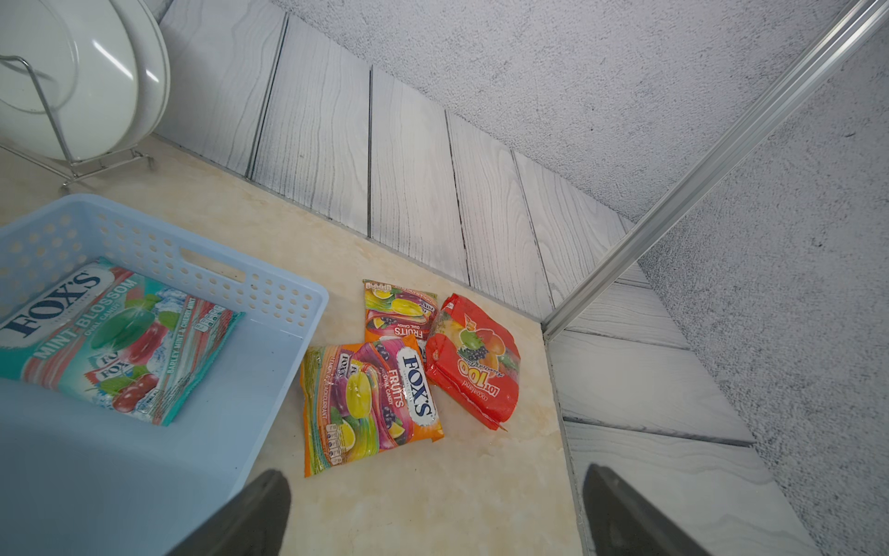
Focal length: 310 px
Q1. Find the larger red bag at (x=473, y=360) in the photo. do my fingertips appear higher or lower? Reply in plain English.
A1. In the photo, the fingertips appear lower than the larger red bag at (x=473, y=360).

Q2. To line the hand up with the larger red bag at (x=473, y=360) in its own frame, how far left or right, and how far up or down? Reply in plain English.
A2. The in-plane displacement from the gripper axis to the larger red bag at (x=473, y=360) amounts to 1.8 inches right and 6.9 inches down.

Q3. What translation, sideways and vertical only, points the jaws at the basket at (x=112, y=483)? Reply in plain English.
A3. Move 10.1 inches left and 5.6 inches down to align with the basket.

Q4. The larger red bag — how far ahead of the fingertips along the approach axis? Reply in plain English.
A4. Something like 11.1 inches.

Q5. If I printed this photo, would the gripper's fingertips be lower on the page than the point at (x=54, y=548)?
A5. No.

